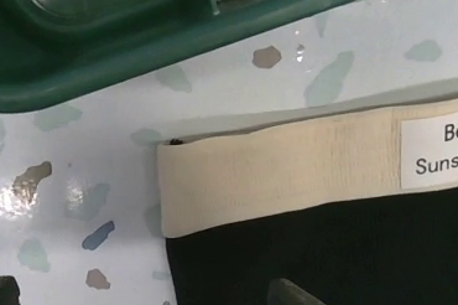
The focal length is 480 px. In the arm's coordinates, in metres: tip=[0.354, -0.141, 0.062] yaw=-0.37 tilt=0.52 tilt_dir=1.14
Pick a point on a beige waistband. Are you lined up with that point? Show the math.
Beige waistband: pixel (390, 150)
Spot straight below the gripper: (142, 231)
Gap right in the image: about 0.097 m
Gap up in the image: about 0.034 m
Image right, in the arm's axes = (cos(yaw), sin(yaw)) = (cos(-0.37), sin(-0.37)) = (0.932, -0.362)
Image up, in the arm's axes = (-sin(yaw), cos(yaw)) = (0.362, 0.932)
Move = gap right * image right + gap up * image up = 0.097 * (0.932, -0.362) + 0.034 * (0.362, 0.932) = (0.103, -0.003) m
Target = tip + move = (0.354, -0.141) + (0.103, -0.003) = (0.457, -0.144) m
Length of the move = sqrt(0.103^2 + (-0.003)^2) = 0.103 m
Lined up (within 0.02 m)? 0.103 >= 0.02, so no
